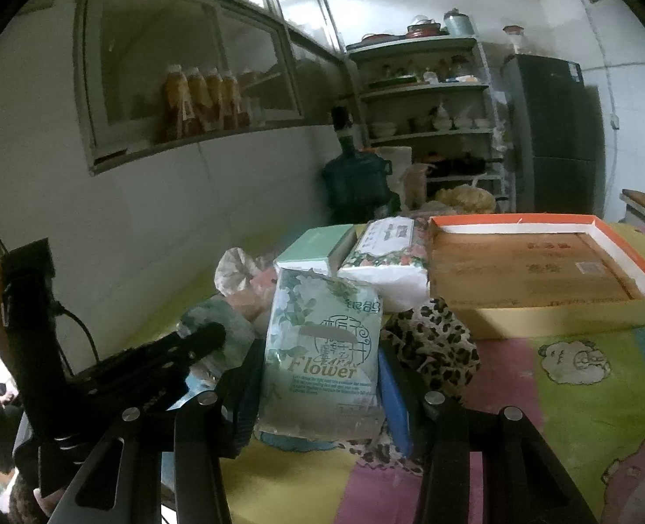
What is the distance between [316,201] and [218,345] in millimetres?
907

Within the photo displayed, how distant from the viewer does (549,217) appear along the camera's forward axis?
30.3 cm

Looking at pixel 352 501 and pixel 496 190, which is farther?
pixel 496 190

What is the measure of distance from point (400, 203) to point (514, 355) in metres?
1.268

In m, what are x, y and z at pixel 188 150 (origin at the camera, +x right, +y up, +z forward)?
(-0.273, 0.231, 0.470)

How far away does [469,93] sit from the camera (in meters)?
1.600

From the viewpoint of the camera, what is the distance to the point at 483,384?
0.158 meters

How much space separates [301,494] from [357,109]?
2.111 m

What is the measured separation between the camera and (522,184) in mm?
1609

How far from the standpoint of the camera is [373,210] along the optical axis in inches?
41.54

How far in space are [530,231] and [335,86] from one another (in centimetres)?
194.0

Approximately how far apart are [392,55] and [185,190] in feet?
6.960

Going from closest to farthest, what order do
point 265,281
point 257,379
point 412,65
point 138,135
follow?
point 257,379 < point 265,281 < point 138,135 < point 412,65

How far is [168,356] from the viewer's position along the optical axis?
0.431ft

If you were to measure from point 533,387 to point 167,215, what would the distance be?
55.5 centimetres

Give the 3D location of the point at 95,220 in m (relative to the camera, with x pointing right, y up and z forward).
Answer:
(-0.338, 0.067, 0.294)

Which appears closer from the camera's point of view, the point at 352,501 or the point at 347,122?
the point at 352,501

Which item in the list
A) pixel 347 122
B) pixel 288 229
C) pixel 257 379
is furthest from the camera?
pixel 347 122

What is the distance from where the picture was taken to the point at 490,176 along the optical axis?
1664 millimetres

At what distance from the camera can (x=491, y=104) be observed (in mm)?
1414

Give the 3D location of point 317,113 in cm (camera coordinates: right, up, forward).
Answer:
(-2.9, 83.3, 134.8)

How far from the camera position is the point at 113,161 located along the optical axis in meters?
0.313

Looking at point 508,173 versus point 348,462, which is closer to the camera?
point 348,462
